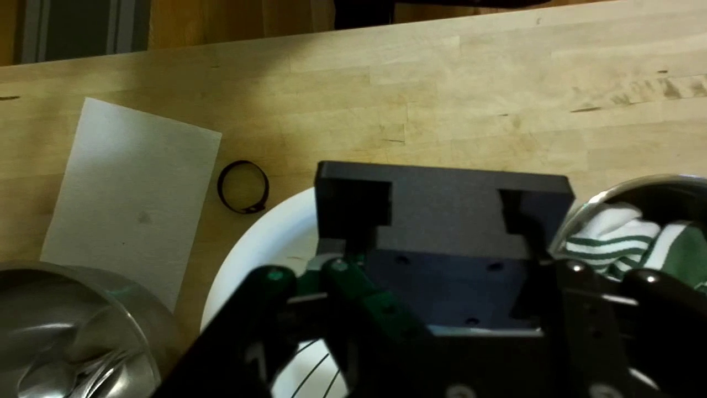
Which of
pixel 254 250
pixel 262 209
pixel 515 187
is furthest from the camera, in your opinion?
pixel 262 209

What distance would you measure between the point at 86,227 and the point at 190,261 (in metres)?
0.135

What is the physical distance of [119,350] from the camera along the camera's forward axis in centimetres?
44.4

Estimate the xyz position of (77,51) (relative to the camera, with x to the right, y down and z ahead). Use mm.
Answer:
(-1050, -561, 1528)

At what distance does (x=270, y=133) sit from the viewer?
1.545 feet

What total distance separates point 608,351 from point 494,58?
0.432 m

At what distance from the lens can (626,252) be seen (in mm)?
344

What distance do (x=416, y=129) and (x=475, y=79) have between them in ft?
0.284

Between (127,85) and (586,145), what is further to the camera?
(127,85)

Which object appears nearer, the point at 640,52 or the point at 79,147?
the point at 640,52

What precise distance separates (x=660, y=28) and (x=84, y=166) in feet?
2.217

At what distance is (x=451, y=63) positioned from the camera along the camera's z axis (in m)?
0.458

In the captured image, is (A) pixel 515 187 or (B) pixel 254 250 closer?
(A) pixel 515 187

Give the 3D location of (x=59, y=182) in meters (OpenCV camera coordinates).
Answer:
(-0.359, -0.022, 0.490)

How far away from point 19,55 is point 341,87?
5.646ft

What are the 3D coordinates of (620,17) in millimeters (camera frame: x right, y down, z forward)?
(290, -202, 446)

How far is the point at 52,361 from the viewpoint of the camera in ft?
1.421

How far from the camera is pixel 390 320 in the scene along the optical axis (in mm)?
91

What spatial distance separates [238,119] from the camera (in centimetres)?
47.5

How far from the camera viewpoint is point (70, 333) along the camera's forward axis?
43.7cm

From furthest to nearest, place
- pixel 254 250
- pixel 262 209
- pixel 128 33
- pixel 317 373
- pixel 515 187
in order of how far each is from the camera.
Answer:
pixel 128 33
pixel 262 209
pixel 317 373
pixel 254 250
pixel 515 187

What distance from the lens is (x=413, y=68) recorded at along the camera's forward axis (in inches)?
18.15

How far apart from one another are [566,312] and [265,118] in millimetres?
426
